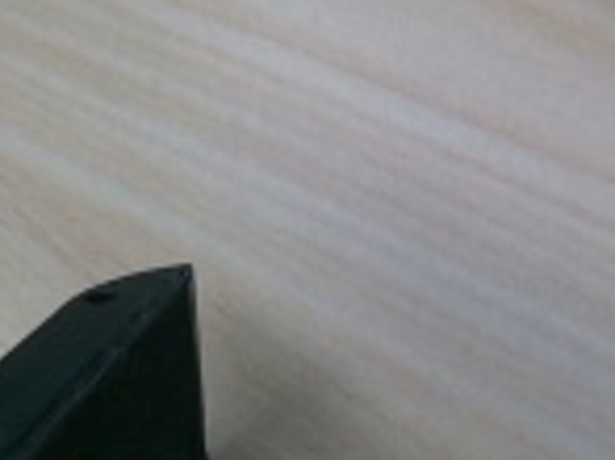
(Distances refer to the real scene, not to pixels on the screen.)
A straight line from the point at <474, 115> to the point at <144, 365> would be 6.6cm long.
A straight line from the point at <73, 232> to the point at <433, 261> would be 4.8cm long.
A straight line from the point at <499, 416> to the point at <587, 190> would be 3.3cm long.
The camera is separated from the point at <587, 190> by 11.7cm.
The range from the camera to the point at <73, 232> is 12.7cm.
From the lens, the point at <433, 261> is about 11.6cm away.
